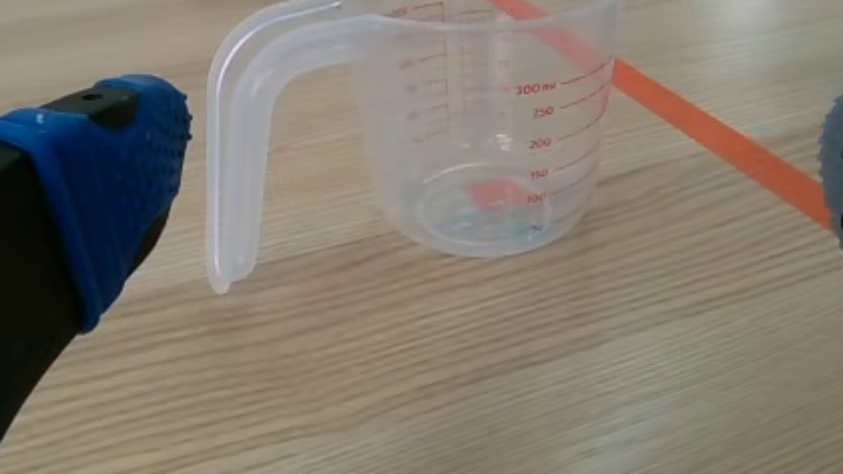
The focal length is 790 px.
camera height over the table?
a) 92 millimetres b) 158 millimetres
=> b
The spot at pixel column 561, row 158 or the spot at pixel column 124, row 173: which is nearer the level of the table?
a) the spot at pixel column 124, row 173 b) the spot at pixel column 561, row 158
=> b
